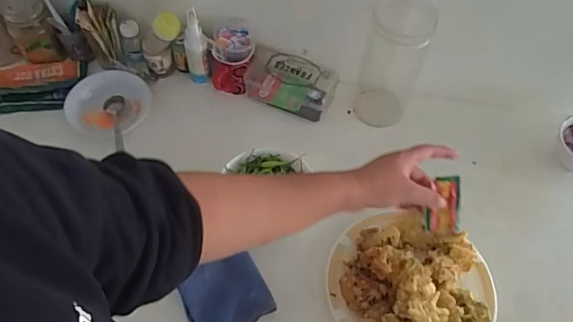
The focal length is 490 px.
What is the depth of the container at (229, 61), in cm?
84.2
